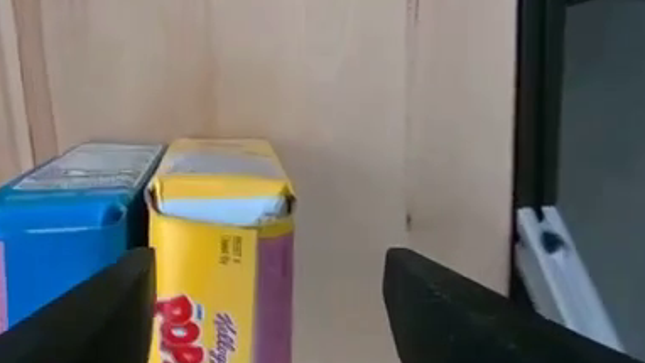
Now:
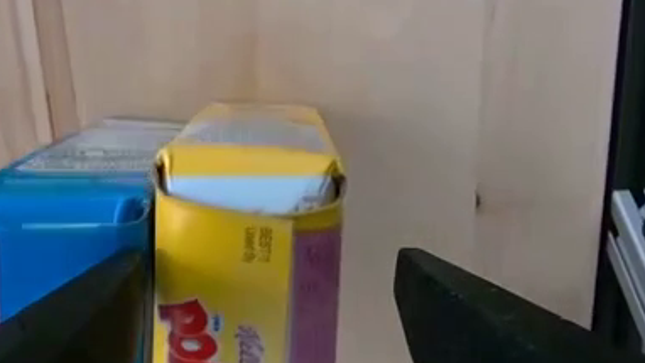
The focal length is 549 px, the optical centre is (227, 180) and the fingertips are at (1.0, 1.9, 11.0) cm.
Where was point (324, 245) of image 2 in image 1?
[280, 249]
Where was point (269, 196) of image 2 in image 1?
[237, 212]
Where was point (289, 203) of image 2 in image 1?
[253, 217]
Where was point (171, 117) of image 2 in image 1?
[140, 141]
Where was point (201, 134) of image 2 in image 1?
[180, 165]
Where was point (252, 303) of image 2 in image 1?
[227, 295]
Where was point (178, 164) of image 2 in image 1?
[166, 190]
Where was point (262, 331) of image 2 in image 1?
[235, 318]
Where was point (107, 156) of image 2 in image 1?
[87, 174]
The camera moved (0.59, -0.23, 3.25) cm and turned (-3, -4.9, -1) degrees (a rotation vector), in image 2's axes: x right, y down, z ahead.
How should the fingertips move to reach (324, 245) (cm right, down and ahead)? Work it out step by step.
In image 1: (280, 249)
Lens distortion: small
Without the rotation = (280, 249) rotated by (3, 4.9, 1) degrees = (327, 222)
Parallax in y = 222 − 245 = -23 px
Pixels from centre = 222 − 180 = 42 px
Depth = (focal length × move down − pixels from centre × move ahead) / parallax = (549 × (-0.23) − 42 × 3.25) / (-23) = (-126.27 − 136.5) / (-23) = -262.77 / (-23) = 11.4 cm
Right of the camera = (x − centre x) × depth / focal length = (324 − 227) × 11.4 / 549 = 2.0 cm
Down from the camera = (y − centre y) × depth / focal length = (245 − 180) × 11.4 / 549 = 1.3 cm
Offset = (right, down, depth) − fingertips = (2.0, 1.3, 11.4) − (1.0, 1.9, 11.0) = (1.0, -0.6, 0.4) cm
Between the fingers? maybe
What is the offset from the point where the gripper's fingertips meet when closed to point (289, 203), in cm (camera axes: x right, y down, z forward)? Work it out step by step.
In image 1: (253, 217)
Lens distortion: small
Without the rotation = (253, 217) rotated by (3, 4.9, 1) degrees = (300, 189)
Parallax in y = 189 − 203 = -14 px
Pixels from centre = 189 − 180 = 9 px
Depth = (focal length × move down − pixels from centre × move ahead) / parallax = (549 × (-0.23) − 9 × 3.25) / (-14) = (-126.27 − 29.25) / (-14) = -155.52 / (-14) = 11.1 cm
Right of the camera = (x − centre x) × depth / focal length = (289 − 227) × 11.1 / 549 = 1.3 cm
Down from the camera = (y − centre y) × depth / focal length = (203 − 180) × 11.1 / 549 = 0.5 cm
Offset = (right, down, depth) − fingertips = (1.3, 0.5, 11.1) − (1.0, 1.9, 11.0) = (0.3, -1.4, 0.1) cm
Between the fingers? maybe
